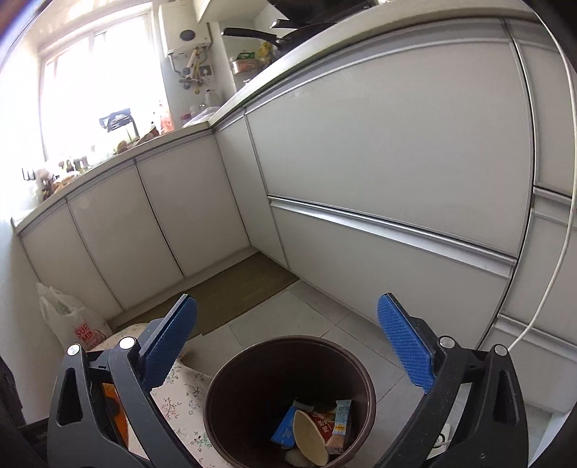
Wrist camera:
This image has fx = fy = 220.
Measured from the camera, the farther of the surface at [207, 288] and the milk carton at [342, 421] is the surface at [207, 288].
The real-world distance between the milk carton at [342, 421] and the bin at [289, 342] is approximately 20.0 centimetres.
Seen from the camera, the bin at [289, 342] lies at a depth of 35.7 centimetres.
In this photo, of the surface at [291, 85] and the surface at [406, 79], the more distant one is the surface at [291, 85].
The surface at [141, 237] appears at a camera distance of 87.7 centimetres.
From the lens, the surface at [462, 197] is about 24.3 centimetres away.
Checking the surface at [110, 153] against the surface at [275, 148], the farther from the camera turns out to be the surface at [110, 153].
